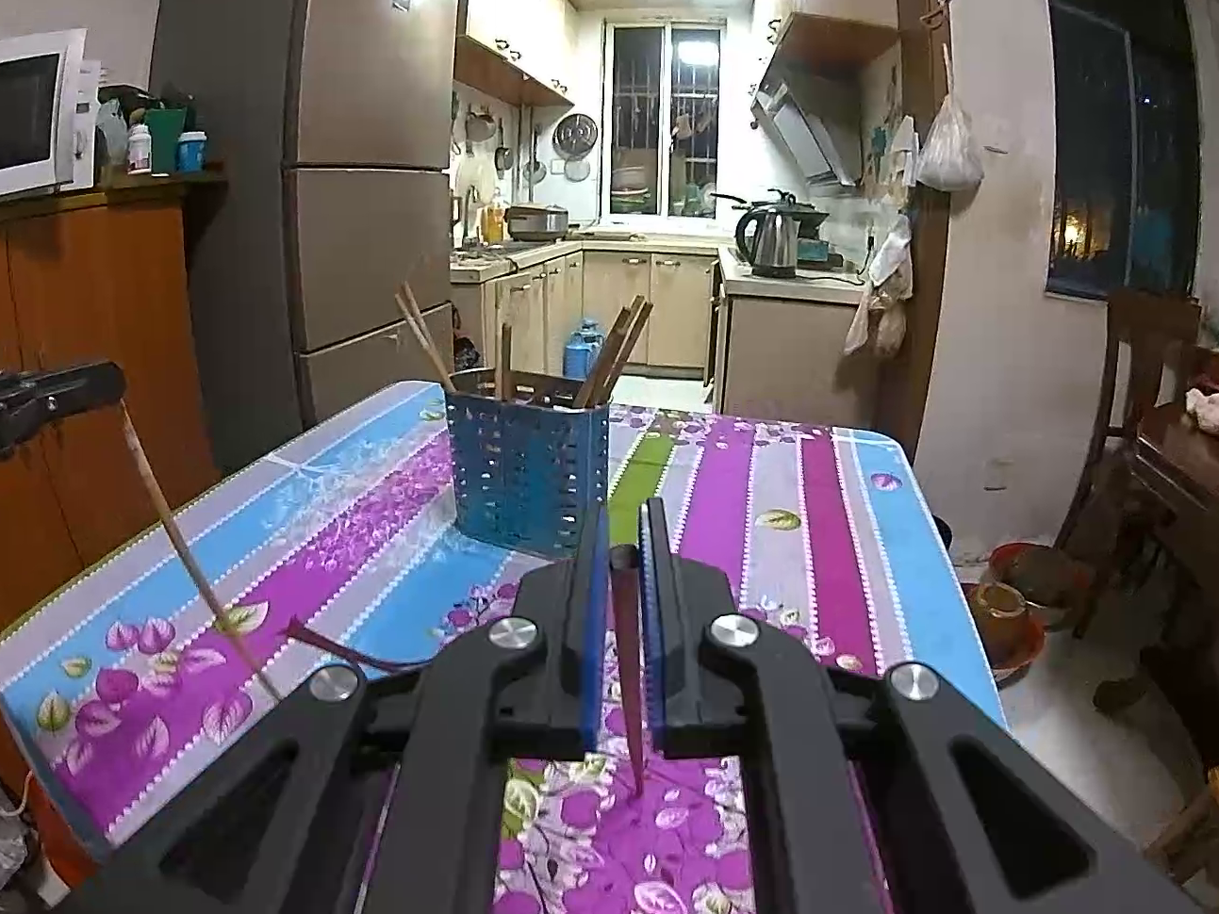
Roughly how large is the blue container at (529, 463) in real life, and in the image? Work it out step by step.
Real size ≈ 16.1 cm
Edge pixels: (525, 550), (528, 373)
Size in the image = √((528 - 525)² + (550 - 373)²) = 177 px
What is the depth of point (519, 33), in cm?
230.9
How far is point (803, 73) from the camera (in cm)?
208.0
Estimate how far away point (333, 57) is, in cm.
88.1
